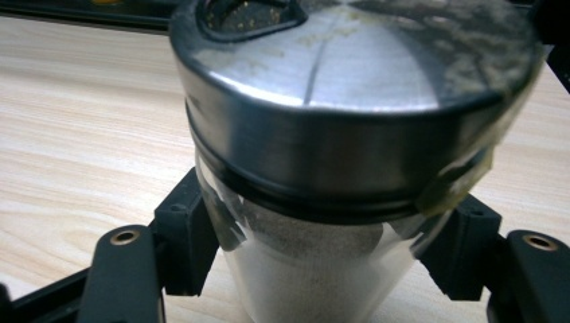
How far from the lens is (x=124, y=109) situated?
0.273 metres

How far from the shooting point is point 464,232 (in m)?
0.071

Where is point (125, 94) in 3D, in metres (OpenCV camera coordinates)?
(-0.159, -0.066, 0.291)

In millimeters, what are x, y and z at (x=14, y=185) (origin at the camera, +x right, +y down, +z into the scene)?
(-193, 17, 207)

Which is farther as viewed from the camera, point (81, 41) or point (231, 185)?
point (81, 41)

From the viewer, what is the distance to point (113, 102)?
281mm

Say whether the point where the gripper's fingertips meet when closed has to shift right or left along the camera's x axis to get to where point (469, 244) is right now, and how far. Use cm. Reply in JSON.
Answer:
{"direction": "right", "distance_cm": 3.7}

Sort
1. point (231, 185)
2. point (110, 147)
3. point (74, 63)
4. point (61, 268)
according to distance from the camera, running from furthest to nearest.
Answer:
point (74, 63)
point (110, 147)
point (61, 268)
point (231, 185)

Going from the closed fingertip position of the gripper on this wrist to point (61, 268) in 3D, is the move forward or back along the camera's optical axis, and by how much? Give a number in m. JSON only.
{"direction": "forward", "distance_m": 0.052}

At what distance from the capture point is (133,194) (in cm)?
20.3

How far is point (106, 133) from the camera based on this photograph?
0.250m

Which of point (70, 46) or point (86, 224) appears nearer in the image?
point (86, 224)

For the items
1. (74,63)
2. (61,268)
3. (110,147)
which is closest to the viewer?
(61,268)

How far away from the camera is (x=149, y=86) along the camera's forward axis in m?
0.301

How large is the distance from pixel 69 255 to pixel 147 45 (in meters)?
0.285

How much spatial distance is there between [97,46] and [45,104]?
127 millimetres

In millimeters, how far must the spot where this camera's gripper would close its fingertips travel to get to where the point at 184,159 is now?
144

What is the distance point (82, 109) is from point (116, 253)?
269 mm

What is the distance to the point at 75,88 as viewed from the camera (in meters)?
0.295

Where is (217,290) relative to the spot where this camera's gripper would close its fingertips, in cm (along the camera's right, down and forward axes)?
(-4.6, 6.4, 4.7)

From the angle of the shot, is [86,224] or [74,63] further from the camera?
[74,63]

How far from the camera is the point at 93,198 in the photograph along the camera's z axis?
20.0 cm

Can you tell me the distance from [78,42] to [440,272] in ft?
1.495

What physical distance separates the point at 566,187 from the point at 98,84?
41.5 centimetres

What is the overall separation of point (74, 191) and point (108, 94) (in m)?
0.126

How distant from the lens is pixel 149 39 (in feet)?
1.232

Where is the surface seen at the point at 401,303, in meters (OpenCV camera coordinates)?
(0.062, 0.075, 0.154)
